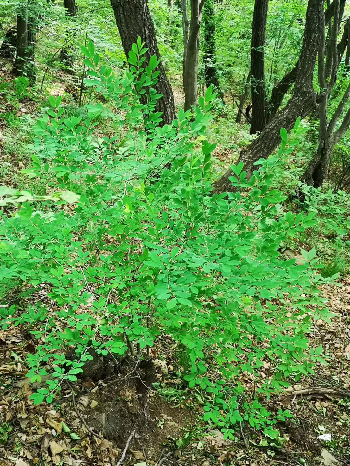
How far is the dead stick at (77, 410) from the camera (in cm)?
228.1
